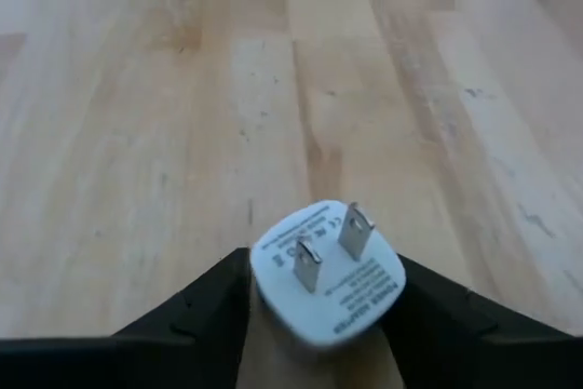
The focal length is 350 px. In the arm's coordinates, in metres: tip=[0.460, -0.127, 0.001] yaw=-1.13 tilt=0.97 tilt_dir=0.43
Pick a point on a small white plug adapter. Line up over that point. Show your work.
Small white plug adapter: at (326, 269)
Going straight down, the gripper lands at: (308, 259)
Gap right in the image ≈ 0.002 m
Gap up in the image ≈ -0.013 m
Image right, in the arm's axes = (cos(yaw), sin(yaw)) = (cos(-1.13), sin(-1.13)) = (0.427, -0.904)
Image up, in the arm's axes = (-sin(yaw), cos(yaw)) = (0.904, 0.427)
Move = gap right · image right + gap up · image up = 0.002 · (0.427, -0.904) + (-0.013) · (0.904, 0.427) = (-0.011, -0.007) m
Goal = tip + move = (0.460, -0.127) + (-0.011, -0.007) = (0.449, -0.134) m
Length of the move = √((-0.011)² + (-0.007)²) = 0.013 m
Already lined up (within 0.02 m)? 0.013 < 0.02, so yes
